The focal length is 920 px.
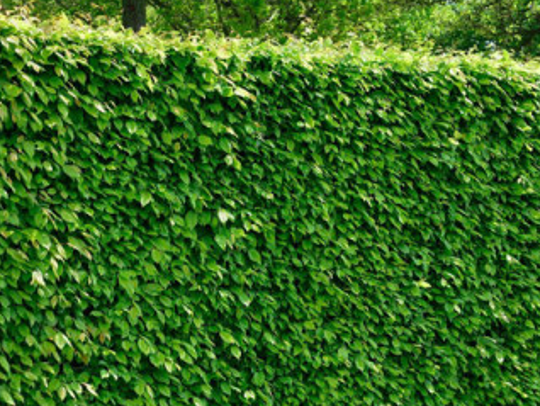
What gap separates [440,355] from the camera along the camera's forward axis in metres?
7.19

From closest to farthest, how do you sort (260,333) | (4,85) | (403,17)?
(4,85) < (260,333) < (403,17)

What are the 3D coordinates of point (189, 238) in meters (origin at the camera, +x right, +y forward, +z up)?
(-0.53, 6.04, -0.24)

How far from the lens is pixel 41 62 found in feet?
18.0

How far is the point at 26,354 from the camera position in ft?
17.4

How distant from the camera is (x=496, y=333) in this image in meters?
7.58

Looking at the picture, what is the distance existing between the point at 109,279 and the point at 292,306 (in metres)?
1.42

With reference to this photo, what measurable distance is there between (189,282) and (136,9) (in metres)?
7.49

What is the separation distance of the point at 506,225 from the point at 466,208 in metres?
0.45

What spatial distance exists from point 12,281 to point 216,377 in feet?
5.27

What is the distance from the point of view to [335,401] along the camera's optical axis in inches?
263

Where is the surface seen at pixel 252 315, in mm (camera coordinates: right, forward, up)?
(-124, 6299, -768)

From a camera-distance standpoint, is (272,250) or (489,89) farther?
(489,89)

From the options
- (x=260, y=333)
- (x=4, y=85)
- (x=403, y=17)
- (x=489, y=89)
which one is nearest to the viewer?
(x=4, y=85)

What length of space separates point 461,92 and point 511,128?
0.67 m

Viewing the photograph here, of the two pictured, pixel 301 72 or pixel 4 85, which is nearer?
pixel 4 85

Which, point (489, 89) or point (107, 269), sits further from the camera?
point (489, 89)

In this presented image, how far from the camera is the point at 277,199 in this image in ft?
21.3

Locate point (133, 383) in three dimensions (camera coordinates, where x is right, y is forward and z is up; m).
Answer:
(-0.86, 5.75, -1.14)

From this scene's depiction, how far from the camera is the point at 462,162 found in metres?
7.44

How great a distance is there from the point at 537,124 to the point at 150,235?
3703 millimetres

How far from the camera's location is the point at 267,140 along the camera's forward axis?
6.48m

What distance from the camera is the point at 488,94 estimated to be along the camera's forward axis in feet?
25.0
